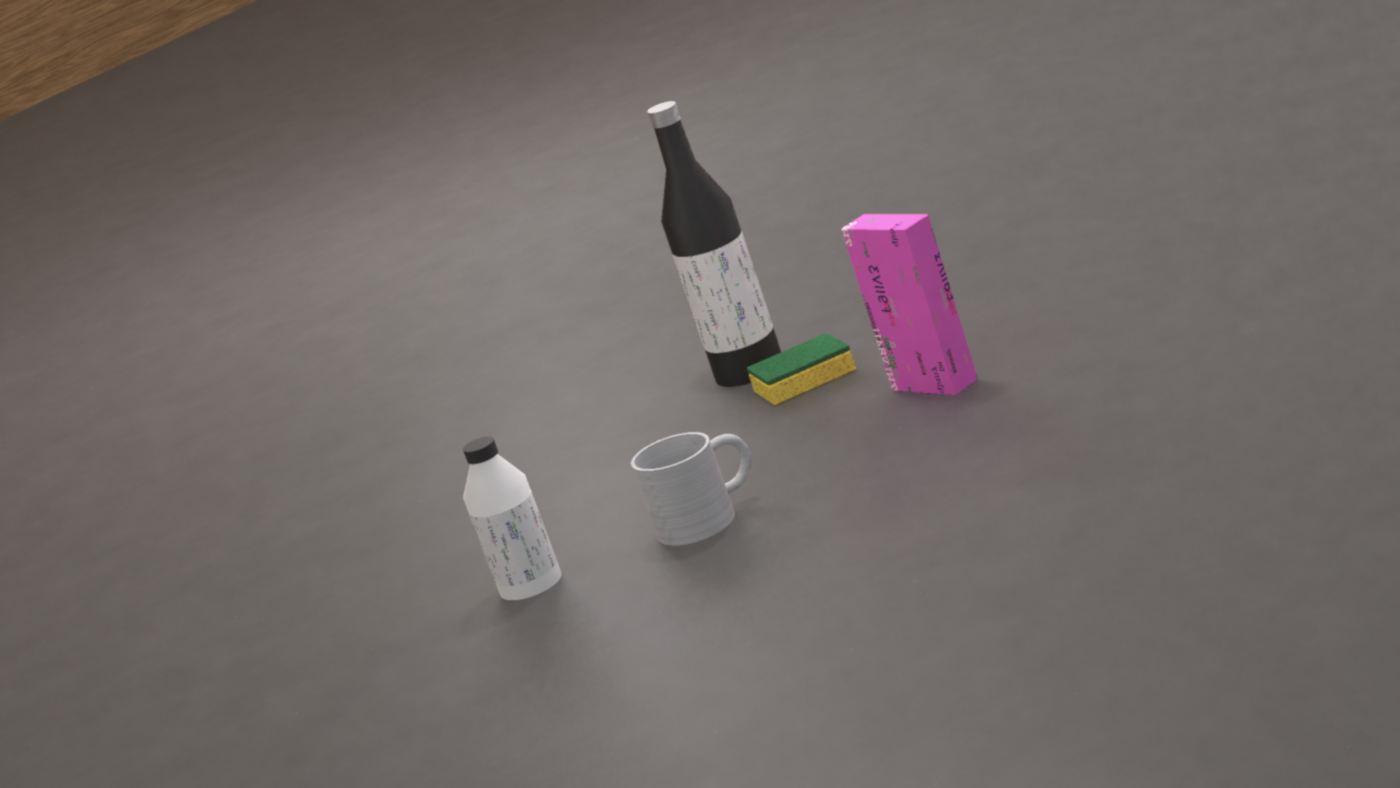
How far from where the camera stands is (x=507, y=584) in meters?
2.491

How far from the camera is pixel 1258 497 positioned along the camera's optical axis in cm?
220.7

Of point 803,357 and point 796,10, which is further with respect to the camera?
point 796,10

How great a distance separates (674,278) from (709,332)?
0.431m

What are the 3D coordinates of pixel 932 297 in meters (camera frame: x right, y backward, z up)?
(0.222, -2.586, 0.092)

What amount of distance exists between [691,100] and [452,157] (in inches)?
15.76

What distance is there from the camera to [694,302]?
2.811m

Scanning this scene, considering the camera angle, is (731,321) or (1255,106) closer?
(731,321)

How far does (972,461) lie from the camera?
245.8 cm

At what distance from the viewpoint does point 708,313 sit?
9.202 ft

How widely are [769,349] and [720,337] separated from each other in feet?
0.181

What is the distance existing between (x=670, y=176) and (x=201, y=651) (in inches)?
26.44

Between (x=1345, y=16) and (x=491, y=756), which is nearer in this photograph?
(x=491, y=756)

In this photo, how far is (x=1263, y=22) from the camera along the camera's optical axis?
344.7 centimetres

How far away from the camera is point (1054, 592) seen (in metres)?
2.166

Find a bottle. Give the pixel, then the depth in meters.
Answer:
(711, 258), 2.778 meters

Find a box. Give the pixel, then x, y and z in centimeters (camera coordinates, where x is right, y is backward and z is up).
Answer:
(910, 303), at (20.2, -260.0, 8.7)

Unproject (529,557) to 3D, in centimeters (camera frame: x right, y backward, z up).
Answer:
(-15.6, -248.1, -15.0)

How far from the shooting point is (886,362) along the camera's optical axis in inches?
104.93
